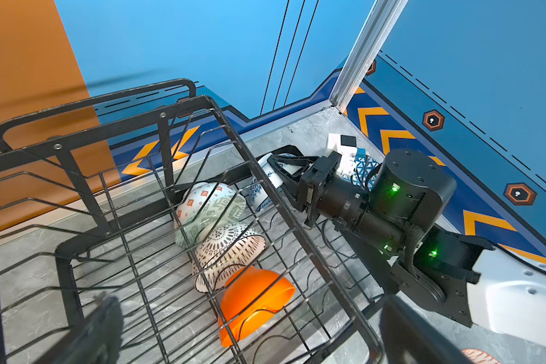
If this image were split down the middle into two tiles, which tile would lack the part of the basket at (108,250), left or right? right
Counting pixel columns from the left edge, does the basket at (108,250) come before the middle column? yes
